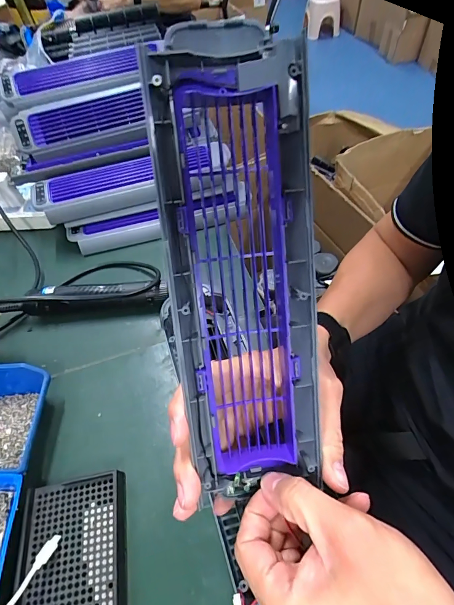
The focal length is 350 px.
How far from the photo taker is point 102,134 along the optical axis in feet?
1.838

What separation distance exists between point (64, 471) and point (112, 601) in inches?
4.90

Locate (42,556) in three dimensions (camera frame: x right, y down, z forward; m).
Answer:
(-0.162, 0.224, 0.307)

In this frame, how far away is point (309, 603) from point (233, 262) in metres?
0.184

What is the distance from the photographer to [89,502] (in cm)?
33.9

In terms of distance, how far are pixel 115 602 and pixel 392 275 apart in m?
0.430

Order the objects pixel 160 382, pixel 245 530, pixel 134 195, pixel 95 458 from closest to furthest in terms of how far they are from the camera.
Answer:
1. pixel 245 530
2. pixel 95 458
3. pixel 160 382
4. pixel 134 195

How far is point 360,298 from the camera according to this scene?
1.253 feet

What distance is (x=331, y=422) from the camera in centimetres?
24.2

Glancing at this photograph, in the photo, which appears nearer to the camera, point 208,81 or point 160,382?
point 208,81

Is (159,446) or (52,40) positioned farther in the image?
(52,40)

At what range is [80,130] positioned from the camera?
21.90 inches

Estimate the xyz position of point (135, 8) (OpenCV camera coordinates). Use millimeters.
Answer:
(-247, -794, 942)

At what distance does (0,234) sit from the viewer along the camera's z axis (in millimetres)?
601

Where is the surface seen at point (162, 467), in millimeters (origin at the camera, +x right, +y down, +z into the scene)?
(-68, 174, 367)

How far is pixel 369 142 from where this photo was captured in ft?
3.524

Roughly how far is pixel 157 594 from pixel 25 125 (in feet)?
2.055

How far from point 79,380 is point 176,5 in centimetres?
132.3

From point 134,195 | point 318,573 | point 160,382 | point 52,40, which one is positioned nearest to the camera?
point 318,573

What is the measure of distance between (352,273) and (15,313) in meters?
0.450

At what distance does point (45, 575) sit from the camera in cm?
31.0

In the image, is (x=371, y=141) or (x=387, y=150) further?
(x=387, y=150)

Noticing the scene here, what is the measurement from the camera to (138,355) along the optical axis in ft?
1.466
